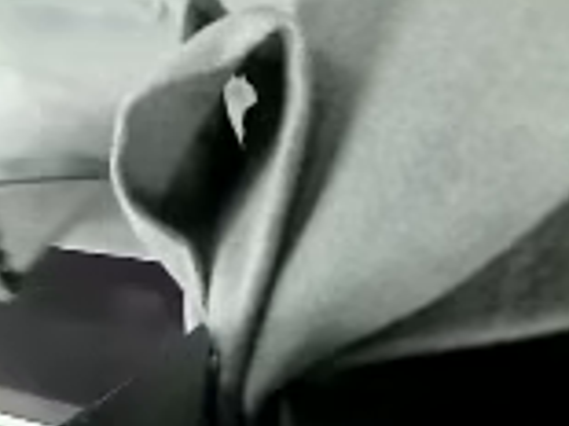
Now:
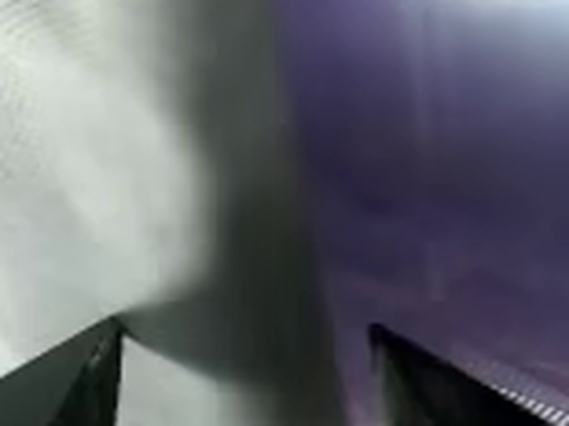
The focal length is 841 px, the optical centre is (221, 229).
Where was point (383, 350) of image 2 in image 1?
on the gripper
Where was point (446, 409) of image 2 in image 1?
on the gripper
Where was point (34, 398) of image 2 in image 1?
on the gripper
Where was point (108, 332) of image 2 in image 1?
on the gripper
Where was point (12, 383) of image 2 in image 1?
on the gripper
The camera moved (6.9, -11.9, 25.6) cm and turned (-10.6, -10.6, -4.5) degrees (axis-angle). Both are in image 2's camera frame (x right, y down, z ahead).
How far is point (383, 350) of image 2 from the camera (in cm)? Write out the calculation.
Match in image 1: it moves with the camera, so can't triangulate
Depth ≈ 15.2 cm
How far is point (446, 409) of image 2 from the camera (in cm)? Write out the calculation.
Match in image 1: it moves with the camera, so can't triangulate
Depth ≈ 12.5 cm
